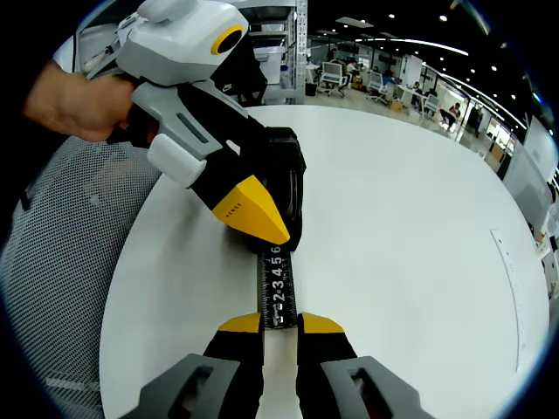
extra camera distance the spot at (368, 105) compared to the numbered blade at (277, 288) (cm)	286.0
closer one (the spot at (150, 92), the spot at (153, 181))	spot at (150, 92)
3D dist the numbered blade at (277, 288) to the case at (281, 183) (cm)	7.5
